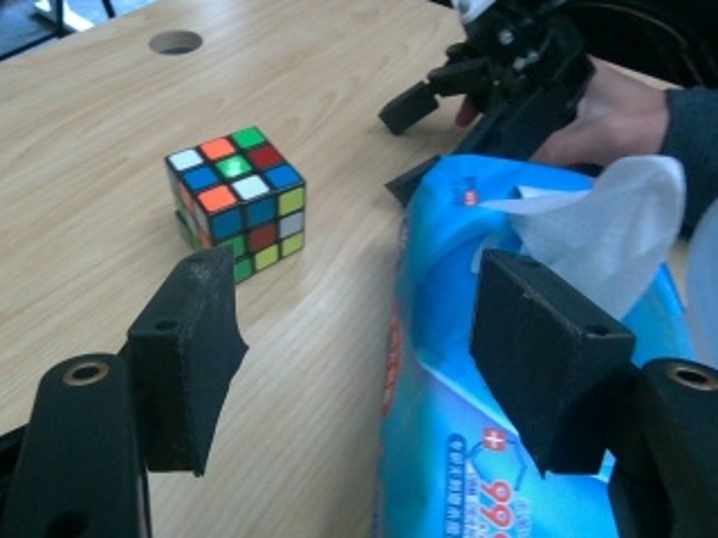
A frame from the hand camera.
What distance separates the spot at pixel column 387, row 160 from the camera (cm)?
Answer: 35.7
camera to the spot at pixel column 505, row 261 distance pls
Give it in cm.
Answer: 9.9
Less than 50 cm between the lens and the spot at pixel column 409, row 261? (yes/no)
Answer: yes
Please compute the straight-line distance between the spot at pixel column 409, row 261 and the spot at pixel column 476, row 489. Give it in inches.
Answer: 4.1
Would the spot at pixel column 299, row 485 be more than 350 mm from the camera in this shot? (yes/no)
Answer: no
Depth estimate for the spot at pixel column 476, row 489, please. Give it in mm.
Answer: 150
